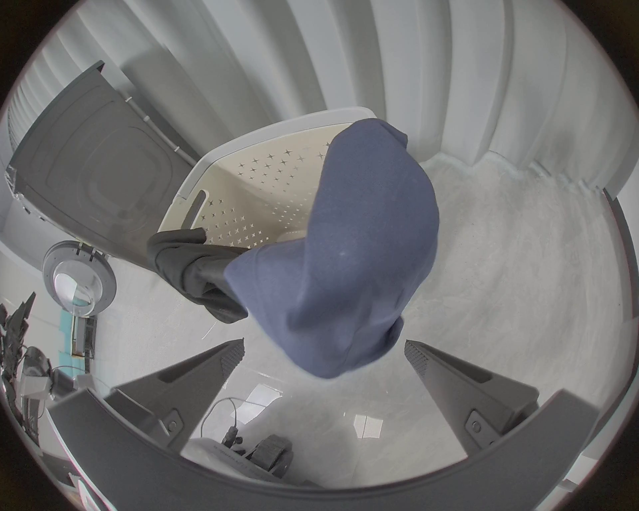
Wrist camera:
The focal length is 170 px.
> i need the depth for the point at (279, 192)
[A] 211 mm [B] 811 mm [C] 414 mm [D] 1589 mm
[C] 414 mm
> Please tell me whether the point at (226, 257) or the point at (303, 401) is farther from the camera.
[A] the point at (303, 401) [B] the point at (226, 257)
[A] the point at (303, 401)
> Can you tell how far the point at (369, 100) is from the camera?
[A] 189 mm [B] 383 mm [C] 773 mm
[B] 383 mm
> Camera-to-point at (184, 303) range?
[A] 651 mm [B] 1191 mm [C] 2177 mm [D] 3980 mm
[A] 651 mm
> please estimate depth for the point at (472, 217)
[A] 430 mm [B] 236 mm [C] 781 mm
[A] 430 mm
